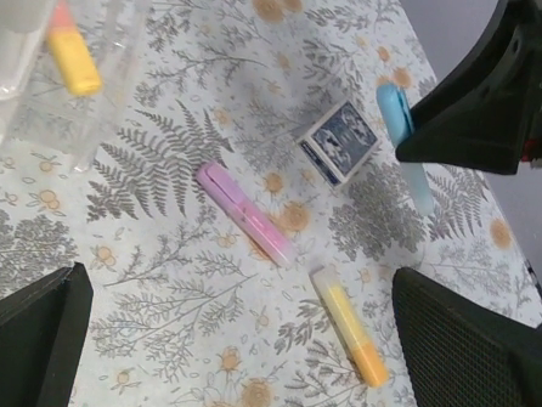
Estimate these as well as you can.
### To shift the view from the purple highlighter at (x=215, y=180) toward the yellow highlighter at (x=362, y=350), should the camera pan right or left?
right

### Sliding the yellow highlighter at (x=362, y=350) straight sideways out of the frame, which way is the shorter trip, left or right?
right

### Using the usual image convention with the origin at the top-left corner, which has a greater row index: the purple highlighter at (x=215, y=180) or the yellow highlighter at (x=362, y=350)?
the yellow highlighter

### With image rows numbered from the top starting at zero, is the row number of the yellow highlighter at (x=362, y=350) larger than that of the purple highlighter at (x=215, y=180)?
yes

